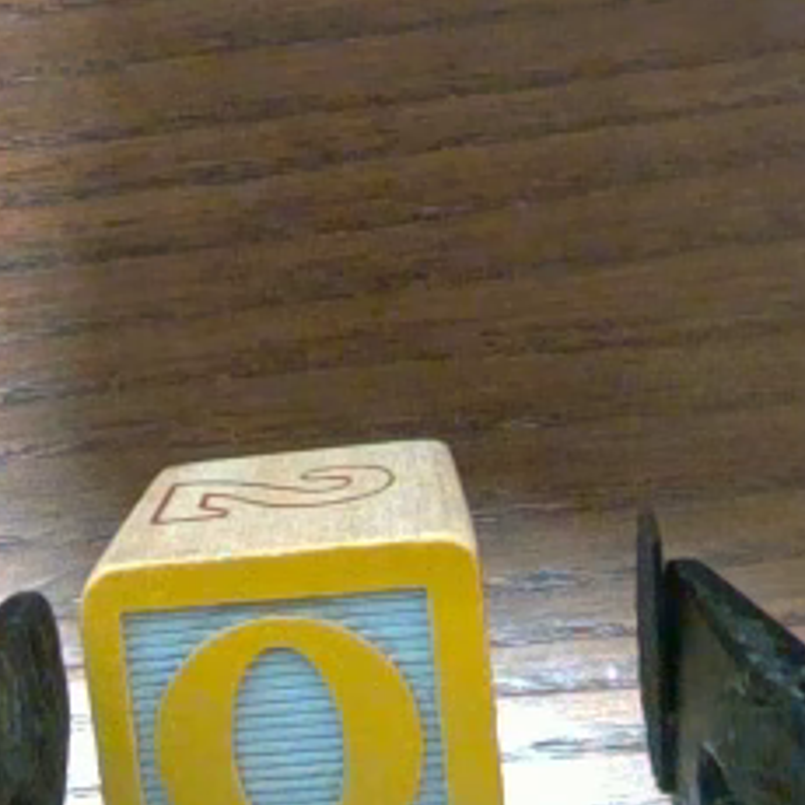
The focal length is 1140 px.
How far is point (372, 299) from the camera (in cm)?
11.2
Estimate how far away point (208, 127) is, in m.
0.111
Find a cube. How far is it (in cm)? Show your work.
Position in the image: (285, 589)
Edge pixels: (93, 709), (487, 667)
Span in the image = √((487 - 93)² + (709 - 667)²) = 396 px
Actual span ≈ 2.9 cm
Depth = focal length × actual span / span in the image = 1140 × 2.9 / 396 = 8.3 cm
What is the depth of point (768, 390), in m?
0.111
